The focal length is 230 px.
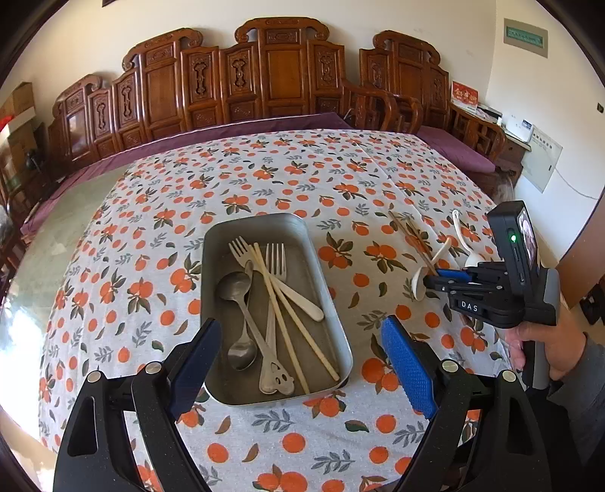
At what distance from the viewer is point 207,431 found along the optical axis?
0.16 m

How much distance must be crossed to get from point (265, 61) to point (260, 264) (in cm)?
126.0

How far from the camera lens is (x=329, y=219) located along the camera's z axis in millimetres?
362

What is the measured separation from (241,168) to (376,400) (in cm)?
49.1

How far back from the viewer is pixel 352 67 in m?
1.02

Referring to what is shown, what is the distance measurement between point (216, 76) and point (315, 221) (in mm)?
1191

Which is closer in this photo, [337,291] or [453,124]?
[337,291]

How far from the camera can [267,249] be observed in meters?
0.29

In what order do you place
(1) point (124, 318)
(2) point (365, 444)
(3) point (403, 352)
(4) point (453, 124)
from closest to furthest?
(3) point (403, 352) < (2) point (365, 444) < (1) point (124, 318) < (4) point (453, 124)

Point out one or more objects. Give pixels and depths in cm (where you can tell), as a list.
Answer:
- metal tray (329,303): 21.3 cm
- bare glass tabletop strip (57,235)

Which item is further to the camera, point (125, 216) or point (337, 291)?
point (125, 216)

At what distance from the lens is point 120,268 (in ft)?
0.95

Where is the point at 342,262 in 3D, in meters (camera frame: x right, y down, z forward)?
(0.053, 0.007, 0.305)

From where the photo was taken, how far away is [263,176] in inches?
17.77

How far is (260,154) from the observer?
20.74 inches

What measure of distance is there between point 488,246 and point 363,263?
273 millimetres

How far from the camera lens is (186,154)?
550 mm

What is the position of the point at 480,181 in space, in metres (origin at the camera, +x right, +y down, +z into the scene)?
(0.967, -0.409, 0.935)
